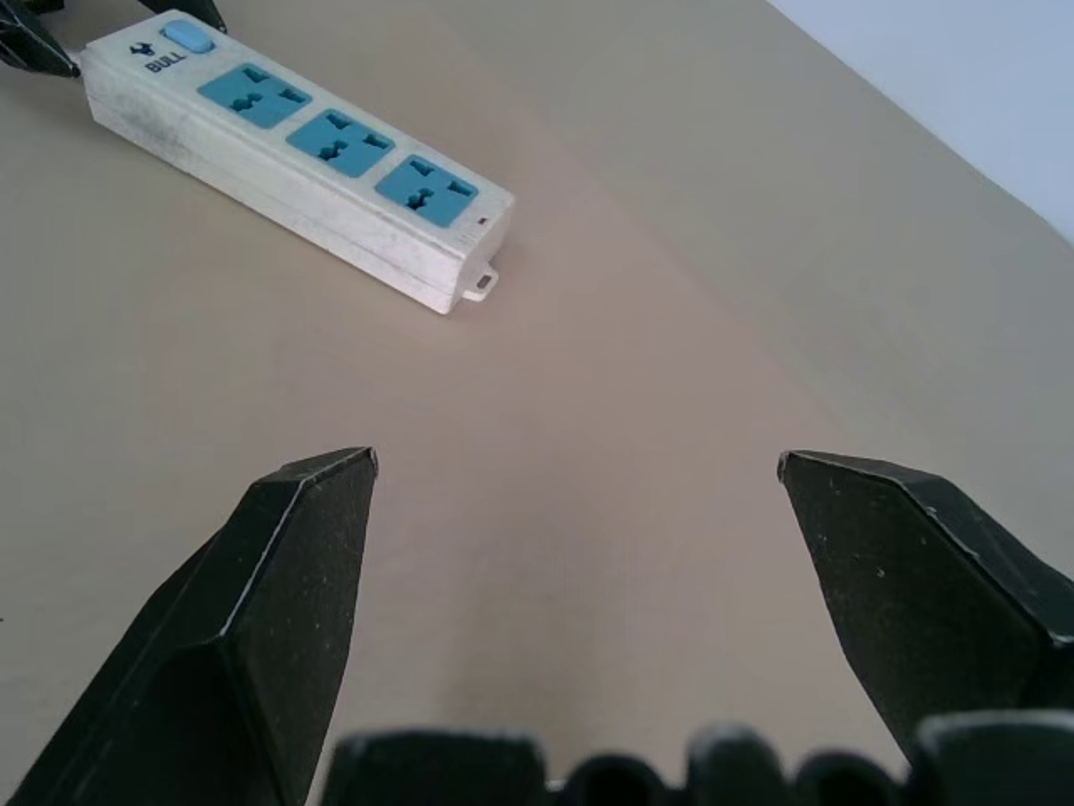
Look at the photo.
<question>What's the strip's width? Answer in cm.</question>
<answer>5.6</answer>
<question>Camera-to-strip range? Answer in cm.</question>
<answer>25.4</answer>
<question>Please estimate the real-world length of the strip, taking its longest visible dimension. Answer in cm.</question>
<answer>16.6</answer>
